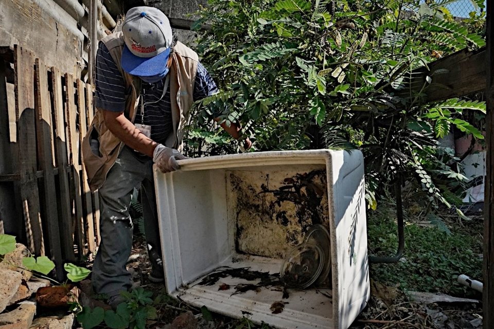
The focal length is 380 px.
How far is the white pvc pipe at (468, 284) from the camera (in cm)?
203.1
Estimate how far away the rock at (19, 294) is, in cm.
161.5
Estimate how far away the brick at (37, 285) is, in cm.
179.9
